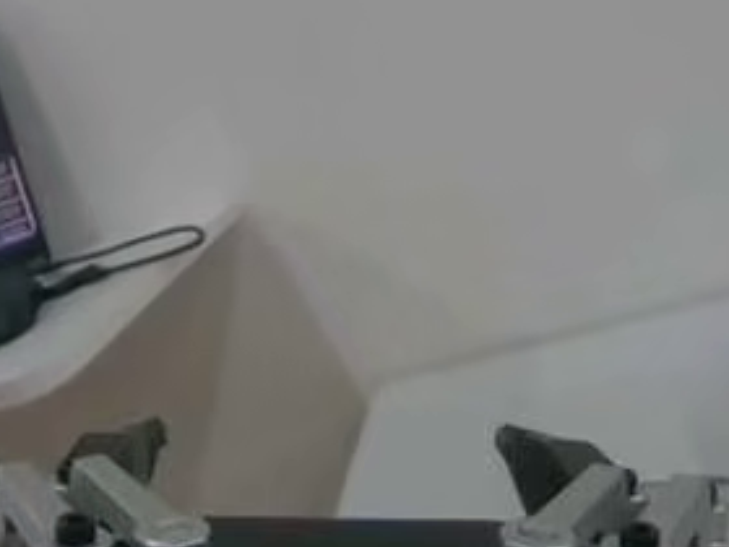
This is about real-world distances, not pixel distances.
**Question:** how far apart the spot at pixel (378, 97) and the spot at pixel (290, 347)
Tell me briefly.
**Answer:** The distance is about 24.5cm.

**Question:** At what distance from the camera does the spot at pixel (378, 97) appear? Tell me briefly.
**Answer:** Estimated at 71.5cm.

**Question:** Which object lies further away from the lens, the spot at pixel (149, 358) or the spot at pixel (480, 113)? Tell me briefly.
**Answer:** My answer is the spot at pixel (149, 358).

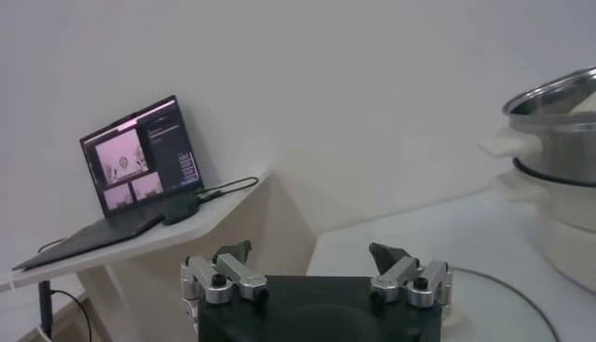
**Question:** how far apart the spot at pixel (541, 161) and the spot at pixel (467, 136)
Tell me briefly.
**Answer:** The distance is about 33.7cm.

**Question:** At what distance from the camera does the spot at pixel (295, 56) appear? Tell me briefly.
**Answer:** Estimated at 70.2cm.

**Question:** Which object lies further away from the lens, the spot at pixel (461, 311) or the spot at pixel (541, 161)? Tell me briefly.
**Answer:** My answer is the spot at pixel (461, 311).

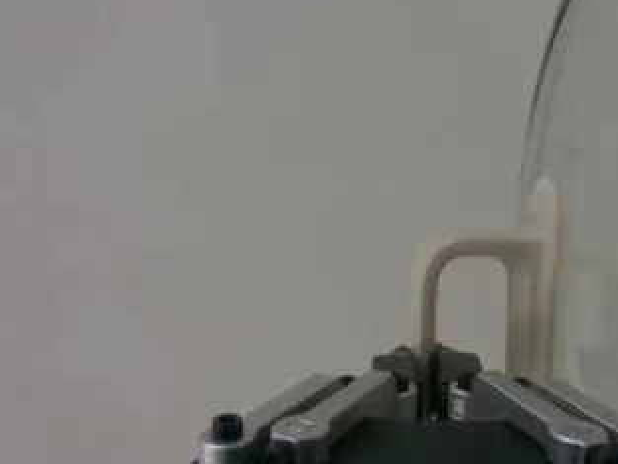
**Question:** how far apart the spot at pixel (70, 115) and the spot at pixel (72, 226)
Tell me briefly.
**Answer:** The distance is about 9.8cm.

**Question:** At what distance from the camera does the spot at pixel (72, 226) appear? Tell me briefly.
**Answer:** Estimated at 60.8cm.

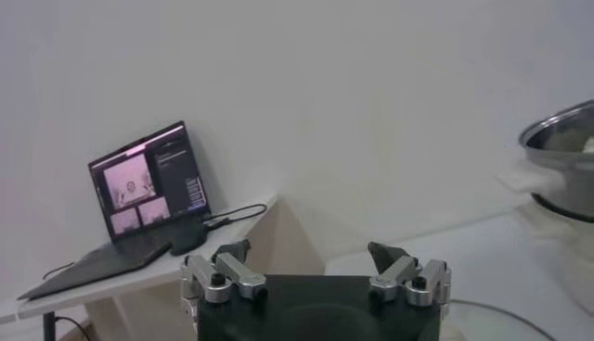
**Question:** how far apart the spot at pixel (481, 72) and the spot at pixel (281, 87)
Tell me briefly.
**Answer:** The distance is about 42.5cm.

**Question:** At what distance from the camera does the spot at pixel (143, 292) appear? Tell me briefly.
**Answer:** Estimated at 94.4cm.

